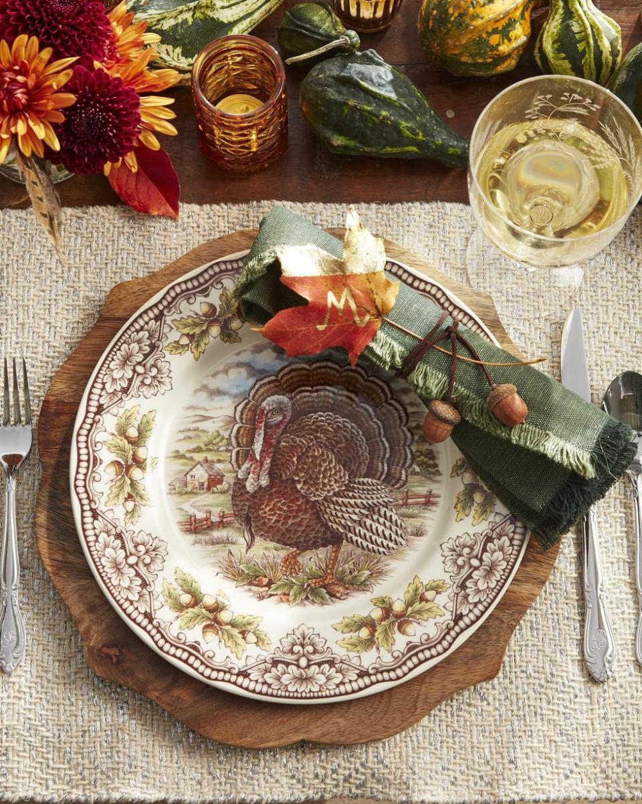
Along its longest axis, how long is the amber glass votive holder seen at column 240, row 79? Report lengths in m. 0.087 m
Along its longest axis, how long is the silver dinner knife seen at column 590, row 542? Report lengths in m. 0.225 m
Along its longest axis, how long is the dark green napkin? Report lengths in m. 0.253 m
